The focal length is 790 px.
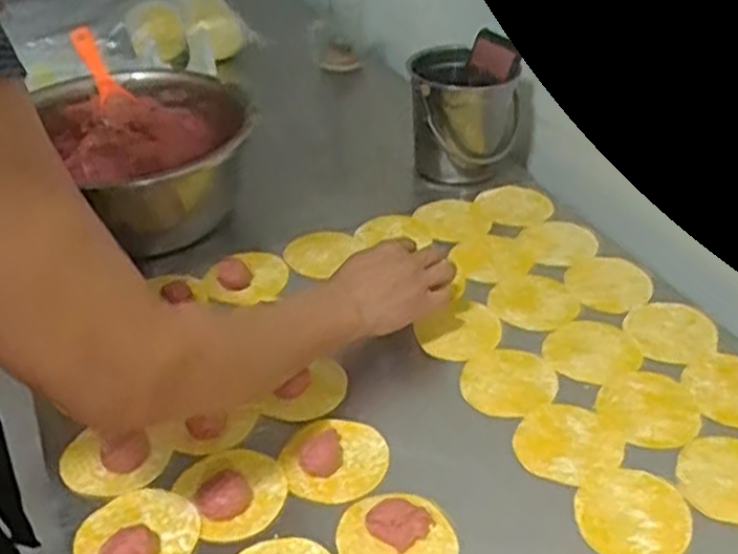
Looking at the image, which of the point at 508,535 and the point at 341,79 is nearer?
the point at 508,535

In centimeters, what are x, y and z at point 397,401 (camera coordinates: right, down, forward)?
(2.5, 10.8, 68.6)

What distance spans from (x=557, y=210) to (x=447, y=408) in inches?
13.14

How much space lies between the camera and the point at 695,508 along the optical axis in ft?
1.920

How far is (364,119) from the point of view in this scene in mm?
1278

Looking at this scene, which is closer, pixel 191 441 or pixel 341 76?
pixel 191 441

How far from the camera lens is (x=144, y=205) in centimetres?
75.6

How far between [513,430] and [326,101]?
0.726m

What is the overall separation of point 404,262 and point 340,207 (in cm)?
41.2

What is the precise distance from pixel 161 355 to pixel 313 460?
184mm

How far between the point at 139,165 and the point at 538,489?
1.818ft

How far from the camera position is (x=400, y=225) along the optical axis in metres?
0.874

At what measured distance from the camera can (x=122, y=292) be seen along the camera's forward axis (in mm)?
446

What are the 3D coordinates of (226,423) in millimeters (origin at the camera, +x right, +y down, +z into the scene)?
(-115, 118, 639)

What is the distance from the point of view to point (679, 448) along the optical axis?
631mm

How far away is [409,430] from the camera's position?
0.656m

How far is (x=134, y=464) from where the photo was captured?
0.622 m

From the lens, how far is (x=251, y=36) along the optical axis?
1.218 metres

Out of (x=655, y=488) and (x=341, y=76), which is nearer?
(x=655, y=488)

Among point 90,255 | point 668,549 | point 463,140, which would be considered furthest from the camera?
point 463,140

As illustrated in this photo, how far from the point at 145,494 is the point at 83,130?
0.385 meters

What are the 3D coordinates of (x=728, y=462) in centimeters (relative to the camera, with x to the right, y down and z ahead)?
(27.9, 14.4, 61.4)

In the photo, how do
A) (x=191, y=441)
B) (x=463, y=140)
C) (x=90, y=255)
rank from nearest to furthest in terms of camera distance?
(x=90, y=255) < (x=191, y=441) < (x=463, y=140)
